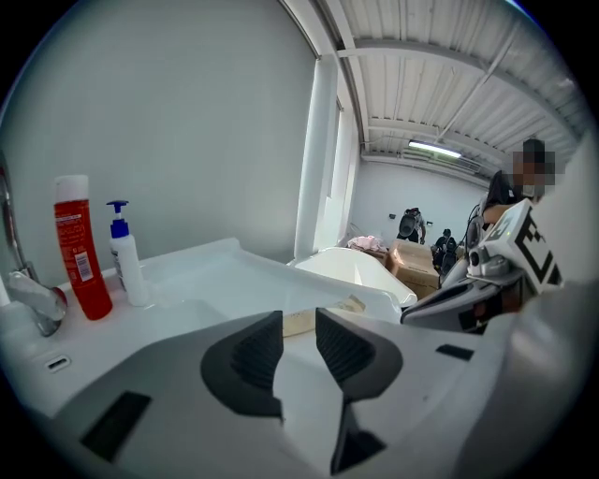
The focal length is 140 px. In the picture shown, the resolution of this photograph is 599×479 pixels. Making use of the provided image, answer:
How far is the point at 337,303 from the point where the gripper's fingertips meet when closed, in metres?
0.183

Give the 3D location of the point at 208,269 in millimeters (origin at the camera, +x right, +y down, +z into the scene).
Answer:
(-252, 83, 345)

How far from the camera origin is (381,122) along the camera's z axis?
208.5cm

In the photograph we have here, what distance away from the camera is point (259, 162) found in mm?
659

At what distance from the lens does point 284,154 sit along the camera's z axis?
83.4cm

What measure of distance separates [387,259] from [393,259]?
0.234m

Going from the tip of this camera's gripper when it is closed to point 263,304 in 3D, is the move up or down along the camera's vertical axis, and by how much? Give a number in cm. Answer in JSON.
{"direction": "down", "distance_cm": 7.9}

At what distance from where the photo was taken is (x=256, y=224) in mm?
750

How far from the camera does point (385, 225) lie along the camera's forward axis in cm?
364.1

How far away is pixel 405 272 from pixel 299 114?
190.8 centimetres

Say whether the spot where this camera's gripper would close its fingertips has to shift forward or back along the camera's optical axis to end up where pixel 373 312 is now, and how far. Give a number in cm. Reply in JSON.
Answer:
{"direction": "forward", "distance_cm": 13.6}

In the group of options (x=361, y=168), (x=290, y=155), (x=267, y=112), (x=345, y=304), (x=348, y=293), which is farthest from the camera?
(x=361, y=168)

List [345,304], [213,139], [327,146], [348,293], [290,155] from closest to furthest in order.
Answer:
[345,304] < [348,293] < [213,139] < [290,155] < [327,146]

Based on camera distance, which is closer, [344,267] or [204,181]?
[204,181]

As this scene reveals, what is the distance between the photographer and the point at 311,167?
108.1 cm

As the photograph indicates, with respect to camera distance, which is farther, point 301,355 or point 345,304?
point 345,304

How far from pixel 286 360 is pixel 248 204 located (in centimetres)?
64.9

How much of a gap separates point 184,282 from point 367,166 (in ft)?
14.311

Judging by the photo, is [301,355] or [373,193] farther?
[373,193]

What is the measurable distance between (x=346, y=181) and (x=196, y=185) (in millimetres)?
2113

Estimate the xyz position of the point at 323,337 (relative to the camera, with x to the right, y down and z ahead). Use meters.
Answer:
(0.017, 0.070, 0.088)

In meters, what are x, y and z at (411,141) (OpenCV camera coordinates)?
(2.316, -2.049, 2.130)

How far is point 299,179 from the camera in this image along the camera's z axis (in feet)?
3.566

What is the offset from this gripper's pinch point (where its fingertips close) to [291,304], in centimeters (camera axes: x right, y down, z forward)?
(-2.6, 8.1, 16.8)

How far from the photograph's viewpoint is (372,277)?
123.1cm

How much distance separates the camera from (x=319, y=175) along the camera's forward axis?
3.555ft

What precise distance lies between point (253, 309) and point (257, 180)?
2.058ft
